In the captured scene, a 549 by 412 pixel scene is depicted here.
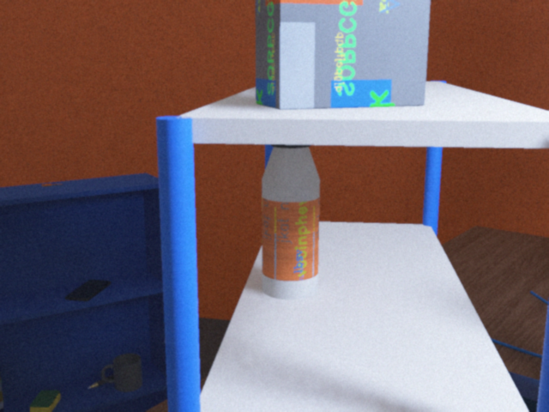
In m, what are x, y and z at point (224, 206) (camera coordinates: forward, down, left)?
(3.072, 0.002, 0.240)

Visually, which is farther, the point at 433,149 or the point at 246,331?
the point at 433,149

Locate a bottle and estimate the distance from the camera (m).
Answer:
(290, 223), 0.472 m

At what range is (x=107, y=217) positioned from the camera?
1.908m

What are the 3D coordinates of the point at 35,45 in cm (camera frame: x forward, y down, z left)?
(310.7, -77.9, 115.8)

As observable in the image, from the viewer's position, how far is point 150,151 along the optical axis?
121.84 inches

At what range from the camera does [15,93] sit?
3191mm

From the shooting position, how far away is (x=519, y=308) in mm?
899

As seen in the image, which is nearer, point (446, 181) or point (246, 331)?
point (246, 331)

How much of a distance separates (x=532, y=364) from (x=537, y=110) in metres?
0.503

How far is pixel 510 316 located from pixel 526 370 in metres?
0.158

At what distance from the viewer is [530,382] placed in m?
0.651

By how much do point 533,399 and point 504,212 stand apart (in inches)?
90.33

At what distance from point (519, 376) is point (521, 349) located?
110 mm

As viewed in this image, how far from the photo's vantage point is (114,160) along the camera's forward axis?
314.8 cm

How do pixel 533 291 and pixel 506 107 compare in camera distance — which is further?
pixel 533 291

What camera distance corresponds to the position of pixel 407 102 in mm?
341

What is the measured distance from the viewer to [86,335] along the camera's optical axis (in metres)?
1.945
